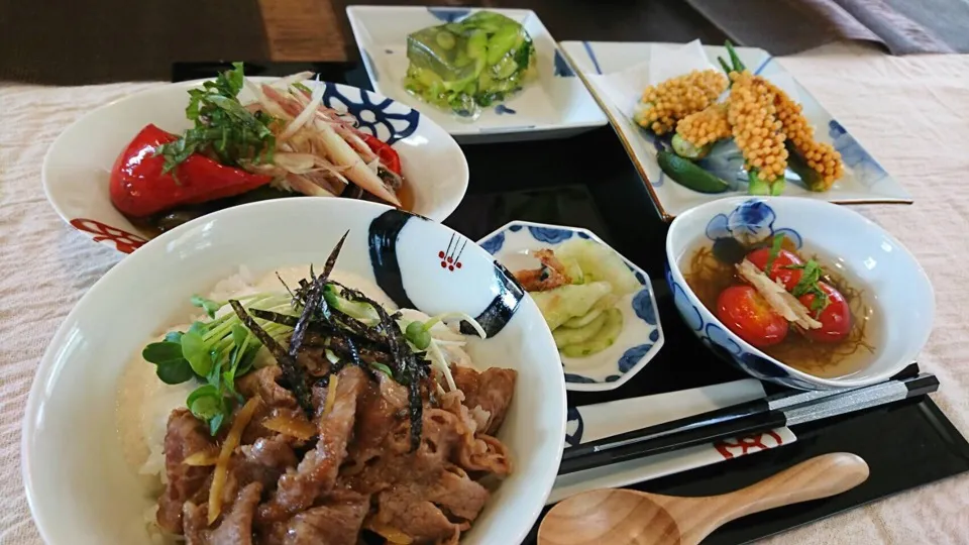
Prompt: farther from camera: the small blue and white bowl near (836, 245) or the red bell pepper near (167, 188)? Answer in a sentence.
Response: Of the small blue and white bowl near (836, 245) and the red bell pepper near (167, 188), the one farther from the camera is the small blue and white bowl.

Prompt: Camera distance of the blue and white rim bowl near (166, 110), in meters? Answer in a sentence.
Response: The range from the camera to the blue and white rim bowl near (166, 110) is 0.343 m.

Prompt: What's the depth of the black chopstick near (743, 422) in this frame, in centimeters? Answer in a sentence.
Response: The black chopstick near (743, 422) sits 28.9 cm from the camera.

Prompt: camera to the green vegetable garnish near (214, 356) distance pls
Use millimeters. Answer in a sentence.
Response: The estimated depth of the green vegetable garnish near (214, 356) from the camera is 235 mm.

